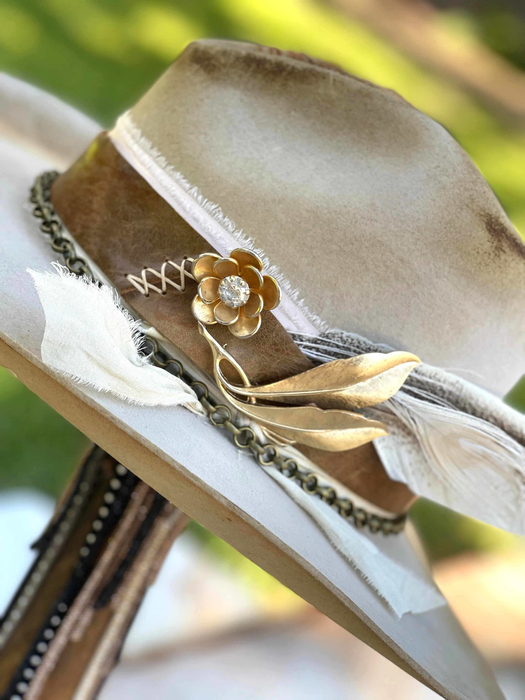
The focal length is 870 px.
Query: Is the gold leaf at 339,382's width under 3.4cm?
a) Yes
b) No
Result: a
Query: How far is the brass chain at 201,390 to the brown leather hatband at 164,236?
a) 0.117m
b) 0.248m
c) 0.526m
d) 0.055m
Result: d
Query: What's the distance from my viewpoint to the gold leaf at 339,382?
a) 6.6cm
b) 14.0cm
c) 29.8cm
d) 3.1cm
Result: c
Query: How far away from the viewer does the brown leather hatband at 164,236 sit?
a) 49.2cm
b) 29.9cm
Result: b
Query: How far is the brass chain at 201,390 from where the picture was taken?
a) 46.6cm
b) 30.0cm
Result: b
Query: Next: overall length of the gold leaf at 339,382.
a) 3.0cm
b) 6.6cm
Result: b
